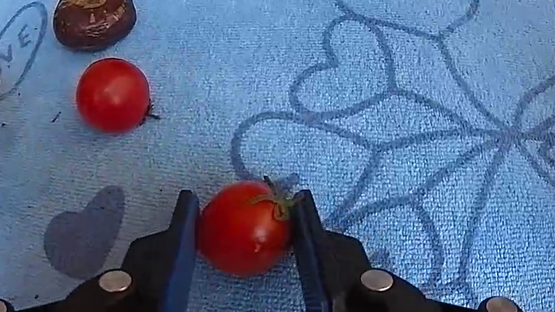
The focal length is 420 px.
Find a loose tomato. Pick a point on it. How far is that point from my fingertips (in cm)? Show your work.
Where the fingertips would meet: at (245, 214), depth ≈ 12.9 cm
Loose tomato: at (112, 95), depth ≈ 14.6 cm
Ahead = object depth − fingertip depth = 14.6 − 12.9 = 1.7 cm
Right of the fingertips ≈ -4.8 cm
Down from the fingertips ≈ -3.8 cm
Distance = √(ahead² + right² + down²) = √(1.7² + (-4.8)² + (-3.8)²) = 6.4 cm
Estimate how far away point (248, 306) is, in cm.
11.4
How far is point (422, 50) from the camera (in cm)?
16.1
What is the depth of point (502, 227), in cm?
11.2
